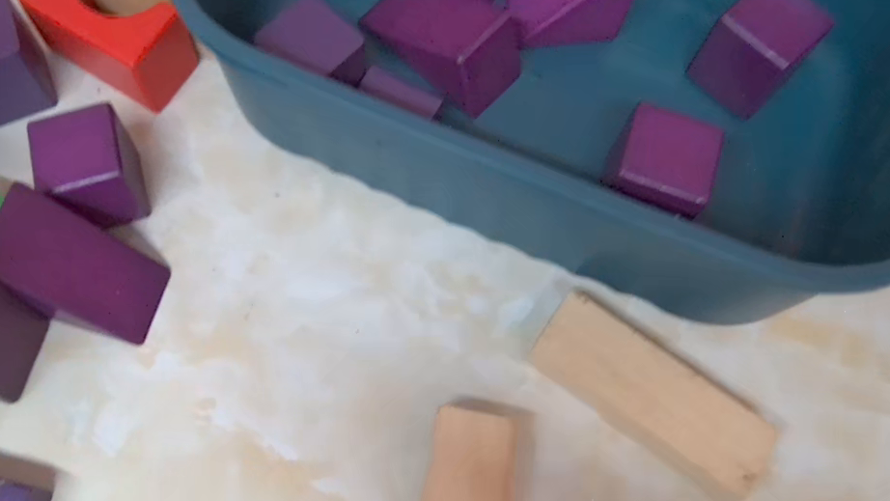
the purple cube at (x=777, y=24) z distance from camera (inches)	9.0
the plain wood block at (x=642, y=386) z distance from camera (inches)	8.2
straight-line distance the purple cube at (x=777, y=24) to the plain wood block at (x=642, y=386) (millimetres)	131
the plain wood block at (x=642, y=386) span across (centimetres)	2.9
